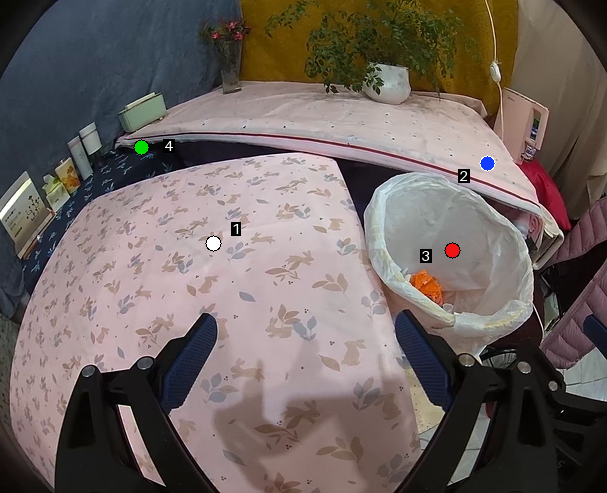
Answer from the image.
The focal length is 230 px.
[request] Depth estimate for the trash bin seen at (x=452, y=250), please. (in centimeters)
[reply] 36.9
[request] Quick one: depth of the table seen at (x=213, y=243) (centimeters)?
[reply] 27.6
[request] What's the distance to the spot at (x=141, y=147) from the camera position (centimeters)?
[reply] 68.7
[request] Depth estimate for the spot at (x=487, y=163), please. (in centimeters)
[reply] 34.5
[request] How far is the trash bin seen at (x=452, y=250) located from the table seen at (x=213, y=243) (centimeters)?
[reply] 39.7
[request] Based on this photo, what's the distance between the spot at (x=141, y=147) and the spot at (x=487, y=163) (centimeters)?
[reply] 108.8
